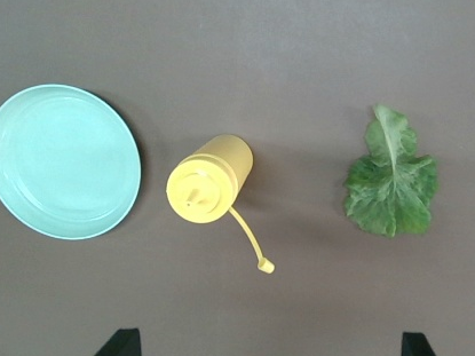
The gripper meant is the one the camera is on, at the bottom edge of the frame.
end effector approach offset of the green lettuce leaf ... 15.3 in
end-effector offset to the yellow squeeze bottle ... left: 3.1 in, up: 1.1 in and forward: 9.5 in
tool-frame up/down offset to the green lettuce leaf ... up: 0.4 in
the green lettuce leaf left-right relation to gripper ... right
